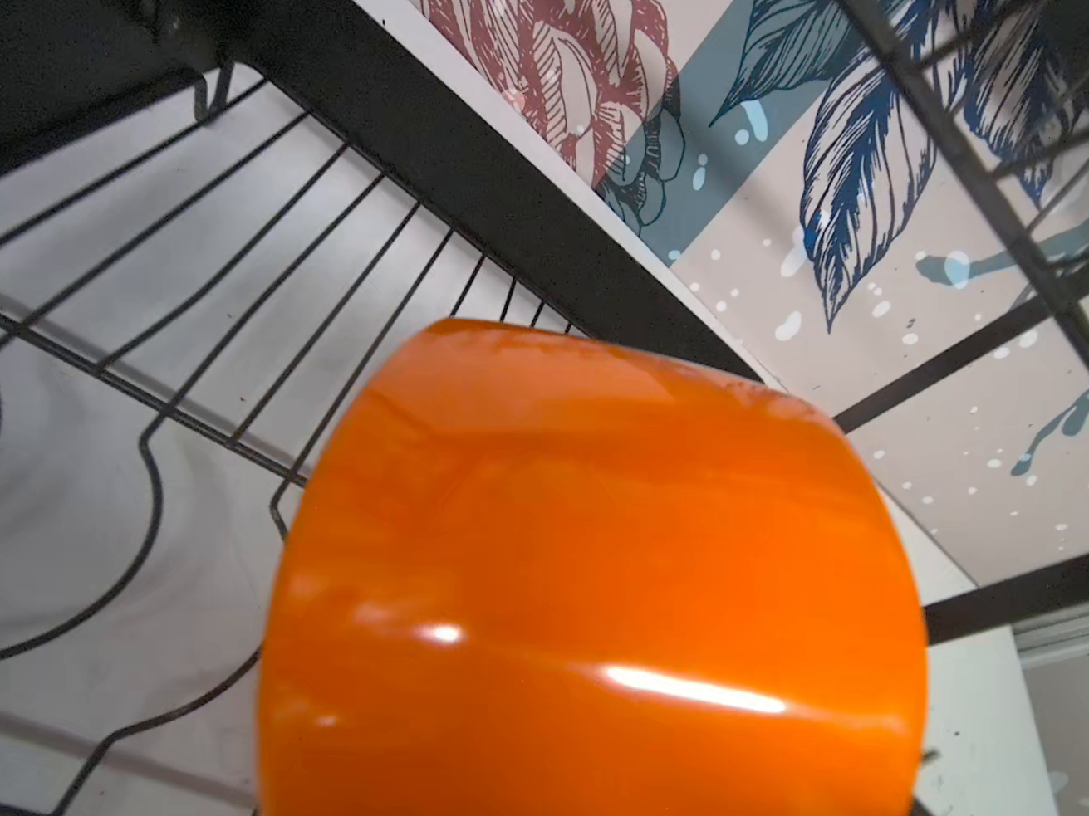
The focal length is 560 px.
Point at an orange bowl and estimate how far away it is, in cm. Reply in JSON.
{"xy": [596, 660], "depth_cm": 5.9}
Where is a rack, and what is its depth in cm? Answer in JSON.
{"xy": [136, 47], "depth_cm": 17.5}
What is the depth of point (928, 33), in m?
0.363
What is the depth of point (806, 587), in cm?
6.8
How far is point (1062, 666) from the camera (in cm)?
61.4
